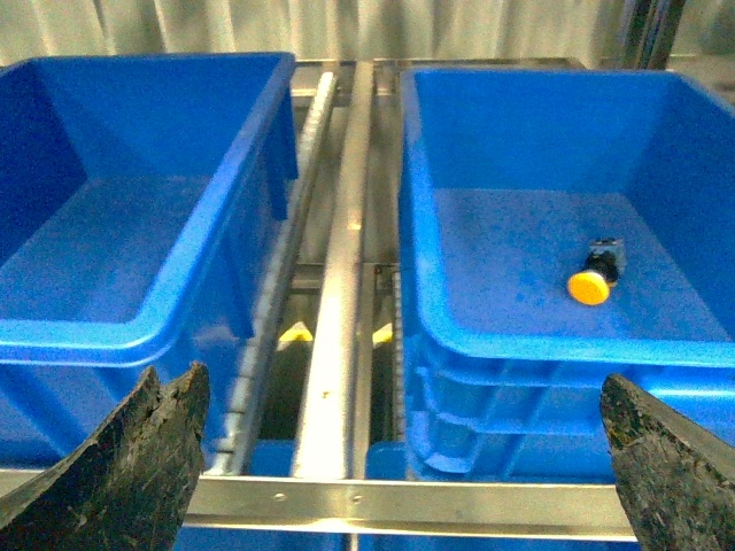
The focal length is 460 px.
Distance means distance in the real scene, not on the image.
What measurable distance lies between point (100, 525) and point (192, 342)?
23.2cm

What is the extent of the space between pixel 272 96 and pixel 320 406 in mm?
343

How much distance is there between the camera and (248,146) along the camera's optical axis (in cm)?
39.6

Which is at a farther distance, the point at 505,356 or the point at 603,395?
the point at 505,356

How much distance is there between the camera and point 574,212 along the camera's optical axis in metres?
0.609

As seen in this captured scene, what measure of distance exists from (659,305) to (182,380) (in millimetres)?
518

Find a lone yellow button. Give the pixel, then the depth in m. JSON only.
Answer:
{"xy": [590, 286], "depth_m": 0.472}

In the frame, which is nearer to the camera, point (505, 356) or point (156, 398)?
point (156, 398)

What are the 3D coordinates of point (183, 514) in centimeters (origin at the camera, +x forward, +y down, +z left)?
(9.1, 4.7, 3.7)

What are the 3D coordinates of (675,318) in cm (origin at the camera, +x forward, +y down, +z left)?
(46.5, 3.8, -31.6)

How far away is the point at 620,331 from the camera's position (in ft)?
1.487

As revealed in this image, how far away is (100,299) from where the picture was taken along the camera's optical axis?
0.502 metres

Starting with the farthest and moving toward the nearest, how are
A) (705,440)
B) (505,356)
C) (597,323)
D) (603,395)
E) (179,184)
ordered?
(179,184) → (597,323) → (505,356) → (603,395) → (705,440)

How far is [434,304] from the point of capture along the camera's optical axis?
0.818 feet

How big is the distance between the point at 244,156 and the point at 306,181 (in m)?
0.246

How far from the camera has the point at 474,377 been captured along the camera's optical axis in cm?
23.8

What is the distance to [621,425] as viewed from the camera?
9.2 centimetres

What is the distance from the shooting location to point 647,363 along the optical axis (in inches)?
8.47
